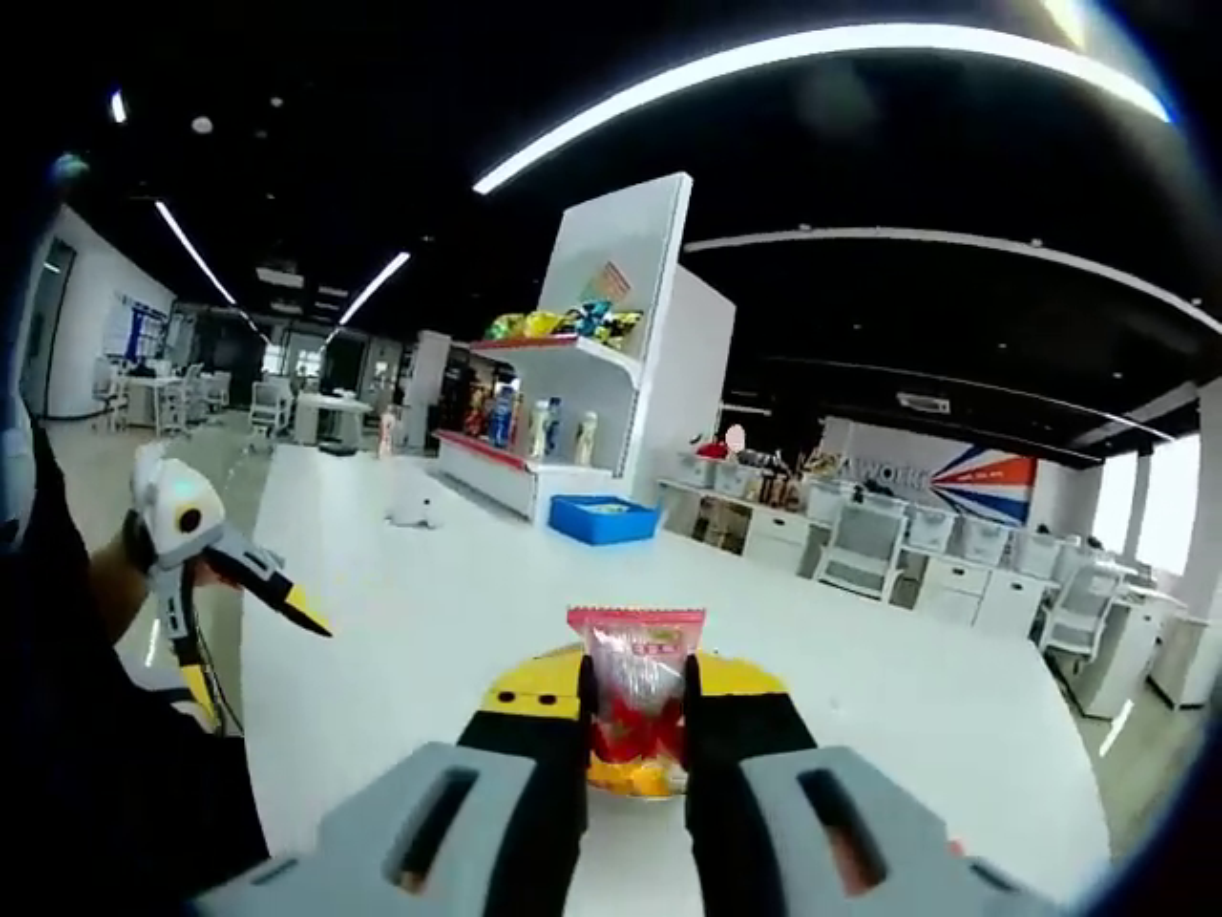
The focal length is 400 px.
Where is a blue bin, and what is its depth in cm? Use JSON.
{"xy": [575, 516], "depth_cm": 104.5}
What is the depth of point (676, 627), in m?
0.12
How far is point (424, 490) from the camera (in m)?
1.18
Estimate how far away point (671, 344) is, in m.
3.14
